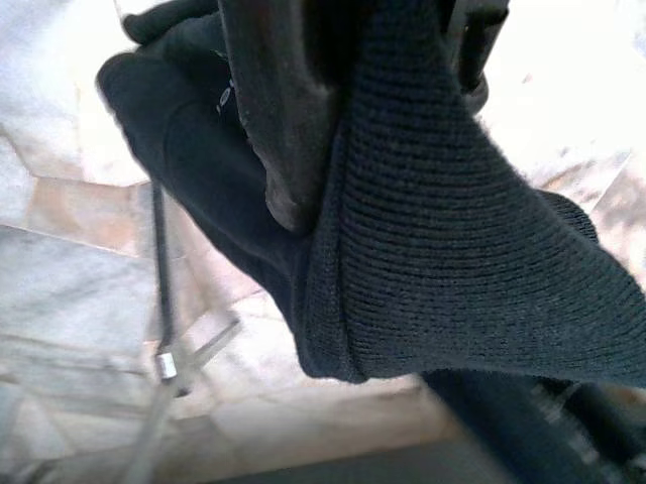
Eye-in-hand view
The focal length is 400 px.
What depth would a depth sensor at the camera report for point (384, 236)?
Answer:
About 61 millimetres
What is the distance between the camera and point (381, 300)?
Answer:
About 66 millimetres
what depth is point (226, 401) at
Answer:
About 1034 millimetres
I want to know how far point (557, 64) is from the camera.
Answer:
About 678 millimetres
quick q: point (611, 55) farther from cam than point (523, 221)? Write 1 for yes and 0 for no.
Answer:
1
